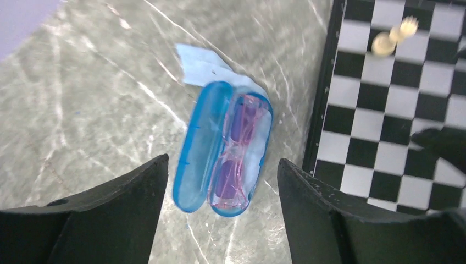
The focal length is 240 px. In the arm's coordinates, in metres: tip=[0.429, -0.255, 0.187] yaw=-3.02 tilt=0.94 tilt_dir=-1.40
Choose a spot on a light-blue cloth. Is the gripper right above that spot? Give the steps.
Light-blue cloth: pixel (206, 69)
Going straight down, the gripper lands at: (236, 153)
Offset right in the picture ~ -0.041 m
Offset up in the picture ~ 0.112 m
Picture right, in the arm's axes = (cos(yaw), sin(yaw)) = (cos(-3.02), sin(-3.02)) = (-0.993, -0.121)
Picture up, in the arm's axes = (-sin(yaw), cos(yaw)) = (0.121, -0.993)
Move = offset right * picture right + offset up * picture up = -0.041 * (-0.993, -0.121) + 0.112 * (0.121, -0.993) = (0.054, -0.106) m
Target = tip + move = (0.429, -0.255) + (0.054, -0.106) = (0.483, -0.361) m
Distance to move = sqrt(0.054**2 + (-0.106)**2) = 0.119 m
Lined up (within 0.02 m)? 0.119 >= 0.02, so no
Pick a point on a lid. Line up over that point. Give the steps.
Lid: pixel (201, 150)
Going straight down, the gripper lands at: (236, 153)
Offset right in the picture ~ -0.041 m
Offset up in the picture ~ 0.003 m
Picture right, in the arm's axes = (cos(yaw), sin(yaw)) = (cos(-3.02), sin(-3.02)) = (-0.993, -0.121)
Picture up, in the arm's axes = (-sin(yaw), cos(yaw)) = (0.121, -0.993)
Move = offset right * picture right + offset up * picture up = -0.041 * (-0.993, -0.121) + 0.003 * (0.121, -0.993) = (0.041, 0.002) m
Target = tip + move = (0.429, -0.255) + (0.041, 0.002) = (0.470, -0.253) m
Distance to move = sqrt(0.041**2 + 0.002**2) = 0.041 m
Lined up before moving (within 0.02 m)? 0.041 >= 0.02, so no
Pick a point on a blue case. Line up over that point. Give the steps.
Blue case: pixel (222, 156)
Going straight down, the gripper lands at: (236, 153)
Offset right in the picture ~ -0.019 m
Offset up in the picture ~ -0.005 m
Picture right, in the arm's axes = (cos(yaw), sin(yaw)) = (cos(-3.02), sin(-3.02)) = (-0.993, -0.121)
Picture up, in the arm's axes = (-sin(yaw), cos(yaw)) = (0.121, -0.993)
Move = offset right * picture right + offset up * picture up = -0.019 * (-0.993, -0.121) + (-0.005) * (0.121, -0.993) = (0.018, 0.007) m
Target = tip + move = (0.429, -0.255) + (0.018, 0.007) = (0.447, -0.248) m
Distance to move = sqrt(0.018**2 + 0.007**2) = 0.019 m
Lined up before moving (within 0.02 m)? 0.019 < 0.02, so yes
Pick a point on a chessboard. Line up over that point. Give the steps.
Chessboard: pixel (389, 96)
Going straight down, the gripper lands at: (236, 153)
Offset right in the picture ~ 0.191 m
Offset up in the picture ~ 0.072 m
Picture right, in the arm's axes = (cos(yaw), sin(yaw)) = (cos(-3.02), sin(-3.02)) = (-0.993, -0.121)
Picture up, in the arm's axes = (-sin(yaw), cos(yaw)) = (0.121, -0.993)
Move = offset right * picture right + offset up * picture up = 0.191 * (-0.993, -0.121) + 0.072 * (0.121, -0.993) = (-0.181, -0.095) m
Target = tip + move = (0.429, -0.255) + (-0.181, -0.095) = (0.248, -0.350) m
Distance to move = sqrt((-0.181)**2 + (-0.095)**2) = 0.204 m
Lined up before moving (within 0.02 m)? 0.204 >= 0.02, so no
